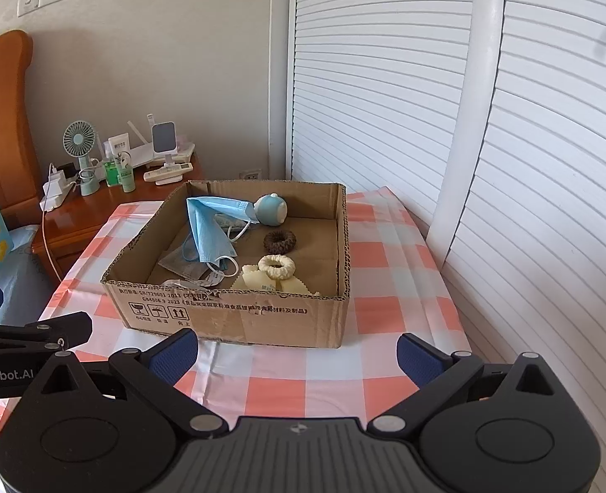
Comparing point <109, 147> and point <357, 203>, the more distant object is point <109, 147>.
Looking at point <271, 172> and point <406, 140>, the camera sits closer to point <406, 140>.
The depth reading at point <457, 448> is 4.4 cm.
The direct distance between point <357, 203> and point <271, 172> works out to 68.5 cm.
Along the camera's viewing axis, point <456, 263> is 43.0 cm out.
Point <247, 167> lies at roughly 112.1 cm from the camera.
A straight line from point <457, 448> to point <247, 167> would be 115.2 cm long.
